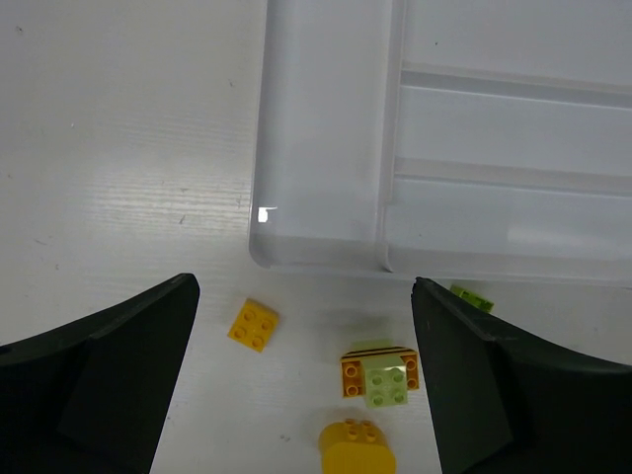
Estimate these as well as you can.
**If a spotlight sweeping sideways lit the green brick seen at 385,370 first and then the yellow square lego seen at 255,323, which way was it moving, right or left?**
left

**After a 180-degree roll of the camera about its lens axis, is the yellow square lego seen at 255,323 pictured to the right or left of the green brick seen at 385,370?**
right

